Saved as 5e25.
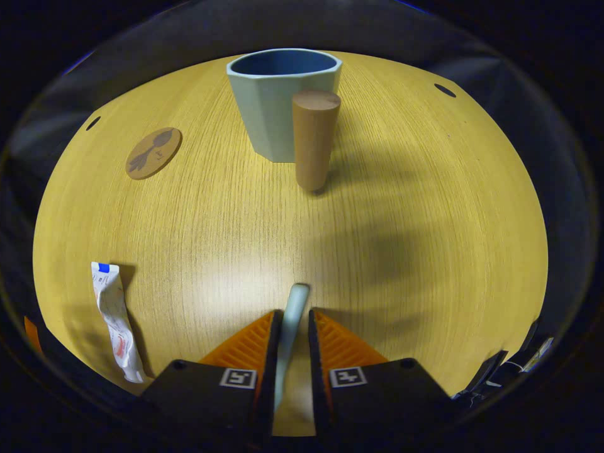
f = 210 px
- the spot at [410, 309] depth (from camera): 14cm
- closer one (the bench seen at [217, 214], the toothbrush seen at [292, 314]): the toothbrush
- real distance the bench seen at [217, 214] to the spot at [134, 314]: 15cm
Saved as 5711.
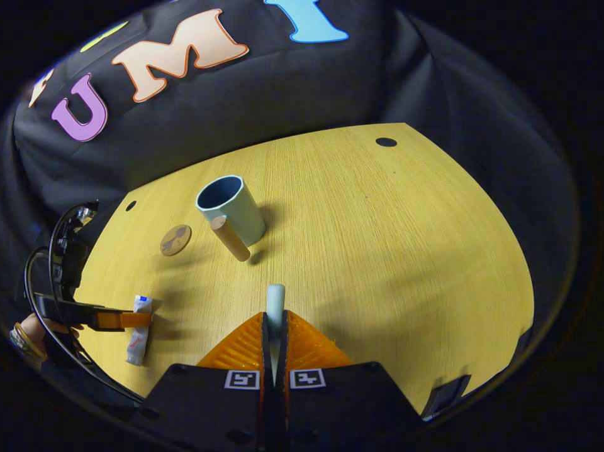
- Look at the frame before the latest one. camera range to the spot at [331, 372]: 6cm
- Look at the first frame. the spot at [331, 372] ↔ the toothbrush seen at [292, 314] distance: 7cm
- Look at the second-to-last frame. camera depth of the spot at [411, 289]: 14cm
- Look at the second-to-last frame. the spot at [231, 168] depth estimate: 17cm
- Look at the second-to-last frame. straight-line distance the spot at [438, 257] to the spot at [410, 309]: 6cm
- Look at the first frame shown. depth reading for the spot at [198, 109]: 20cm
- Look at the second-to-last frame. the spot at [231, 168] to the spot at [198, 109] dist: 14cm
